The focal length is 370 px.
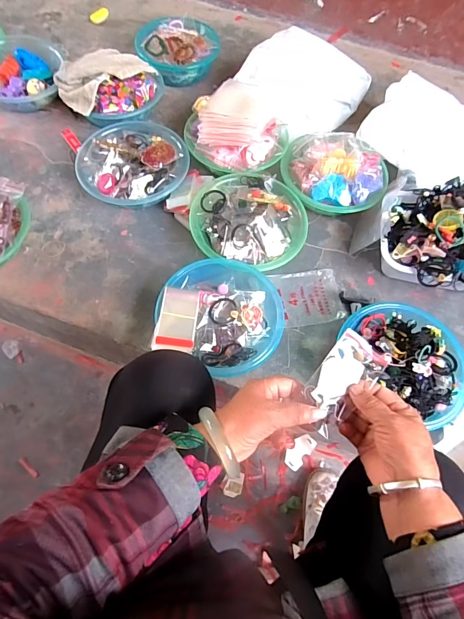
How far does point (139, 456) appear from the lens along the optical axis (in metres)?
0.33

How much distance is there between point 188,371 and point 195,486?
134 mm

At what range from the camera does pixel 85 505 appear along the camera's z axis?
30.4cm

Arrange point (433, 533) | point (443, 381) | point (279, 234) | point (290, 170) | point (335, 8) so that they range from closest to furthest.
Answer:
point (433, 533) < point (443, 381) < point (279, 234) < point (290, 170) < point (335, 8)

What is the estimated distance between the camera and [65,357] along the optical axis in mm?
852

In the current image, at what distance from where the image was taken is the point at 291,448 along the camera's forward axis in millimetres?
802

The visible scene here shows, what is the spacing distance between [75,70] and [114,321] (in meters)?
0.60

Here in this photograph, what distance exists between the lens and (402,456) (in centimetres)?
34.0

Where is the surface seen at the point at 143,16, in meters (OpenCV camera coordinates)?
(-0.286, -0.945, 1.190)

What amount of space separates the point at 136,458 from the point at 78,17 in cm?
138.6

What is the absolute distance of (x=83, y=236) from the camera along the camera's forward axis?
2.600 feet

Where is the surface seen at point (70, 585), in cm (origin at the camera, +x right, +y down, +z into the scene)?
(-12.1, 20.7, 27.6)

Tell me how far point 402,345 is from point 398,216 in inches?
10.78

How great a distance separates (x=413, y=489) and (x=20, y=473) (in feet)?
2.56

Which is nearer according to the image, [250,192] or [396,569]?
[396,569]

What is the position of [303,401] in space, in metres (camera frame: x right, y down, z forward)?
(0.079, 0.101, 0.408)

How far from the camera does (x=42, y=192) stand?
829 mm

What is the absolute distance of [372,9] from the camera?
1112 millimetres

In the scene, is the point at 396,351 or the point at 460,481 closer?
the point at 460,481

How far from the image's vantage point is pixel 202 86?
105.2 cm

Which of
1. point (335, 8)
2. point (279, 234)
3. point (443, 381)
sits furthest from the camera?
point (335, 8)

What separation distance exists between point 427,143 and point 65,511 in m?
1.04

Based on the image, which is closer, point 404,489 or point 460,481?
point 404,489
